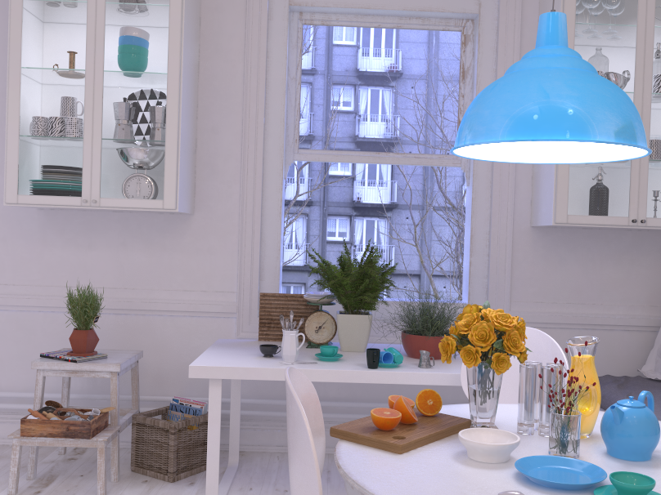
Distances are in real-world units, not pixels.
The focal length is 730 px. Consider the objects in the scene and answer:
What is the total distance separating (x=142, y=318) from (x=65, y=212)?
0.69 metres

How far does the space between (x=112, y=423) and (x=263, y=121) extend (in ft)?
5.54

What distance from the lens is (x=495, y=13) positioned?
153 inches

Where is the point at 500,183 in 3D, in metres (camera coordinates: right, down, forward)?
(0.91, -0.34, 3.85)

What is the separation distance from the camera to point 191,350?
12.7 feet

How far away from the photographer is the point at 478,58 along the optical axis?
12.7 feet

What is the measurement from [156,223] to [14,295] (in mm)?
831

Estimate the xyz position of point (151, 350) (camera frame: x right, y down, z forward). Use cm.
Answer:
(-95, 55, 388)

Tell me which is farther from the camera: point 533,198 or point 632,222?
point 533,198

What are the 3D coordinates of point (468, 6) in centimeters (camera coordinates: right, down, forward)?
(74, -130, 388)

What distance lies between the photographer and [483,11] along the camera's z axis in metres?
3.88

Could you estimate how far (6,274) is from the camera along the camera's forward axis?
3874 mm

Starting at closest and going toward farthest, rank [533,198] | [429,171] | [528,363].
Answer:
[528,363], [533,198], [429,171]

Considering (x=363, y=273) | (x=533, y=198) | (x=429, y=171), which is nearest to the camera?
(x=363, y=273)

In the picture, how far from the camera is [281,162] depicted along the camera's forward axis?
153 inches

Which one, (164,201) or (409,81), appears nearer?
(164,201)

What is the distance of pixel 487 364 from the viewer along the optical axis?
1950 millimetres

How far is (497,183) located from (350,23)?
1.19m

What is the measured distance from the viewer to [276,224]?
154 inches

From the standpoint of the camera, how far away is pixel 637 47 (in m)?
3.45

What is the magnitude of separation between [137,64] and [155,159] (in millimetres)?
458

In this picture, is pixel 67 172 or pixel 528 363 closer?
pixel 528 363

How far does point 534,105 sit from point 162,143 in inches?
81.6
